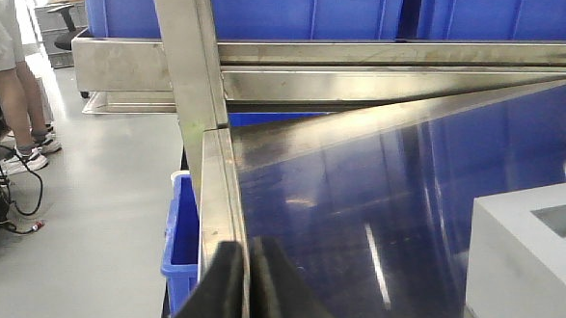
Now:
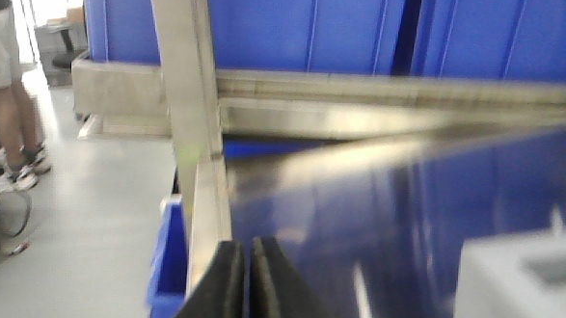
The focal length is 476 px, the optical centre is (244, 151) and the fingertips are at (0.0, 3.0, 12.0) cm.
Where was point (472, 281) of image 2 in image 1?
[485, 235]
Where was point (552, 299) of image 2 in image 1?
out of view
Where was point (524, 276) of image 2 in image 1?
[538, 226]
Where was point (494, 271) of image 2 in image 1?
[506, 224]
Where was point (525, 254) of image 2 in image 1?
[538, 205]
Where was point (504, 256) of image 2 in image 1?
[517, 208]
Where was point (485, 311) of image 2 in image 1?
[499, 262]
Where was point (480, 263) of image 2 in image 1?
[492, 217]
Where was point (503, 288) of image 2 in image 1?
[517, 239]
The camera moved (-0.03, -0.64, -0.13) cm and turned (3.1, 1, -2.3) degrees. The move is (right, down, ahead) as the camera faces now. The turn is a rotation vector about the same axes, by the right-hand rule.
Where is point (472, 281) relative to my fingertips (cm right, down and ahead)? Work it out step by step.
Same point in image 1: (485, 235)
Lens distortion: small, but there's too little parallax to triangulate reliably
Depth ≈ 27.0 cm
Right of the camera ≈ 12.8 cm
Down from the camera ≈ 7.3 cm
From the fingertips = (right, down, depth) − fingertips = (12.8, 7.3, 27.0) − (0.0, 3.0, 12.0) = (12.8, 4.3, 15.0) cm
Would the fingertips close on that exact spot? no
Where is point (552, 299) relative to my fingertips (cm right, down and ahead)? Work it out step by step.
Same point in image 1: out of view, so can't triangulate
Depth ≈ 23.3 cm
Right of the camera = (x − centre x) × depth / focal length = (552 − 244) × 23.3 / 476 = 15.1 cm
Down from the camera = (y − centre y) × depth / focal length = (299 − 151) × 23.3 / 476 = 7.2 cm
From the fingertips = (right, down, depth) − fingertips = (15.1, 7.2, 23.3) − (0.0, 3.0, 12.0) = (15.1, 4.2, 11.3) cm
Would the fingertips close on that exact spot? no
